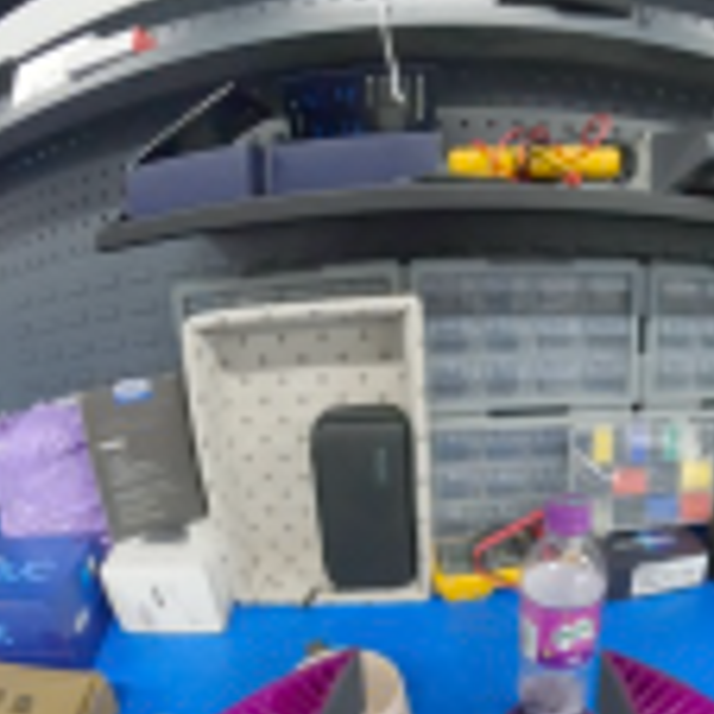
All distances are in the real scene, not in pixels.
Question: The spot at column 685, row 552 and the spot at column 53, row 432: distance?
Answer: 31.6 inches

Question: Tell me the distance from the viewpoint to the spot at column 369, row 249.
Answer: 31.0 inches

Question: How far into the scene is the spot at column 312, row 527, counting from the camera?
Answer: 26.7 inches

Question: I need to know: is the spot at column 426, row 477 over 10 inches from the camera? (Y/N)
Answer: Y

